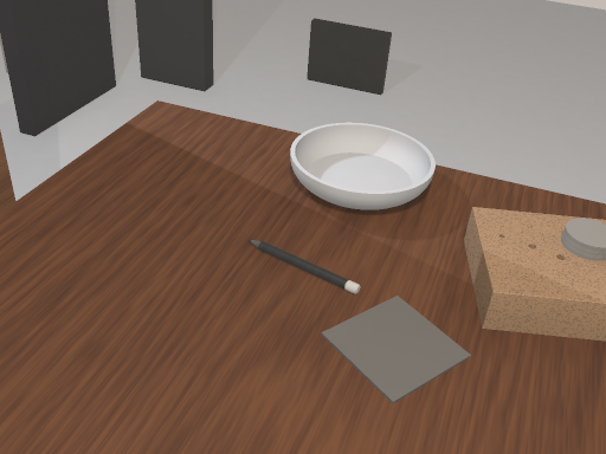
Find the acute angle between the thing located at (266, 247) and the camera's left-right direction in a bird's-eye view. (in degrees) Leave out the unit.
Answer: 33
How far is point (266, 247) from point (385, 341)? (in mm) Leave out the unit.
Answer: 128
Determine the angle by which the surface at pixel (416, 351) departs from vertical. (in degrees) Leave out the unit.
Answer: 90
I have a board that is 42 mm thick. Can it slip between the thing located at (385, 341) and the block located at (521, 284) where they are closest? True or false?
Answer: False
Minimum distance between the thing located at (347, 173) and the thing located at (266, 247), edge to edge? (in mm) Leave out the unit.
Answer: 75
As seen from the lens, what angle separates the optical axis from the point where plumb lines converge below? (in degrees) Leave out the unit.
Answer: 55
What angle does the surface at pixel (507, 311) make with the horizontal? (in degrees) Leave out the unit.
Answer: 90
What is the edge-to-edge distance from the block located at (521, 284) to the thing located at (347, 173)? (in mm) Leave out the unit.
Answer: 53
